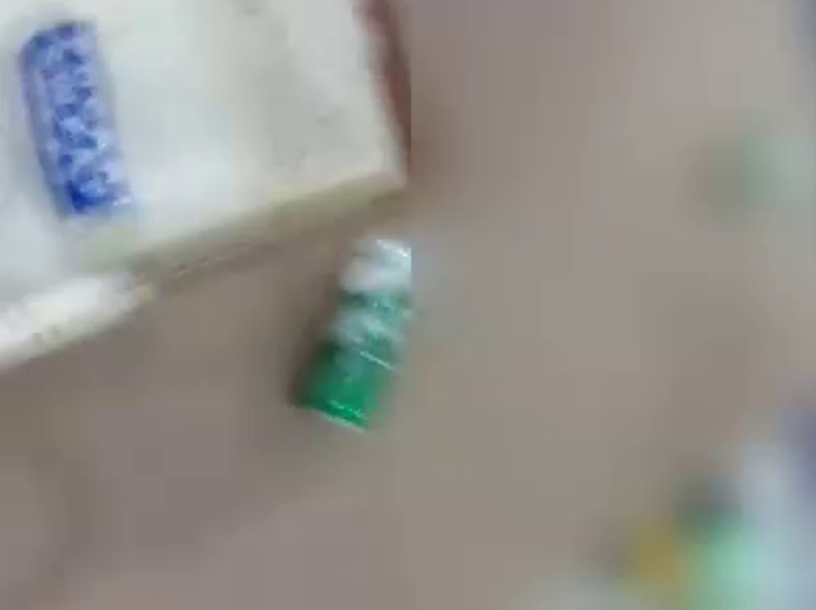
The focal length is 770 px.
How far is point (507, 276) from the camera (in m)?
0.631
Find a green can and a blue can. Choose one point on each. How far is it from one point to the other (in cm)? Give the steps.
Green can: at (348, 382), depth: about 51.8 cm
Blue can: at (71, 111), depth: about 40.2 cm
Gap in the image plane: about 22.6 cm
Depth gap = 51.8 - 40.2 = 11.6 cm
Distance = sqrt(gap in the image plane^2 + depth gap^2) = sqrt(22.6^2 + 11.6^2) = 25.4 cm
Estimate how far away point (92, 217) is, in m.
0.456
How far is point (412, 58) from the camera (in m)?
0.556
